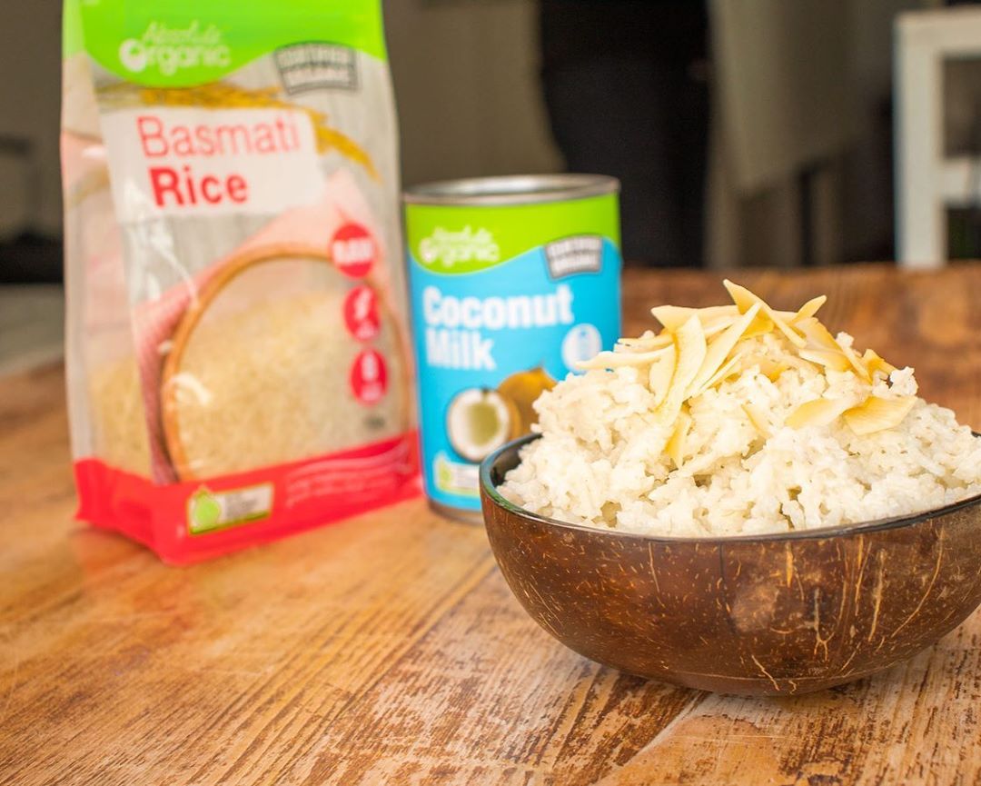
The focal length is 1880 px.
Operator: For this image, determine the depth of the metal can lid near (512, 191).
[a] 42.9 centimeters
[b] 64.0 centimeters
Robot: [b]
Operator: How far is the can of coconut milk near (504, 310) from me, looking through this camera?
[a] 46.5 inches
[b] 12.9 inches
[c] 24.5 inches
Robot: [c]
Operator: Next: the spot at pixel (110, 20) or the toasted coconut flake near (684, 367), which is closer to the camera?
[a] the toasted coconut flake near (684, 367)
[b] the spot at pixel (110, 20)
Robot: [a]
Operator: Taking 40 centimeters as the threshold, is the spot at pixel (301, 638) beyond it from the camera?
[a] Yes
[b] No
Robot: [a]
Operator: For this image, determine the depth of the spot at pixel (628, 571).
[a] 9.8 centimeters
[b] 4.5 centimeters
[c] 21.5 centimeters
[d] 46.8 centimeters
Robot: [d]
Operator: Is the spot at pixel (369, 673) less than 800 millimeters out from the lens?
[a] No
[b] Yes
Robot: [b]
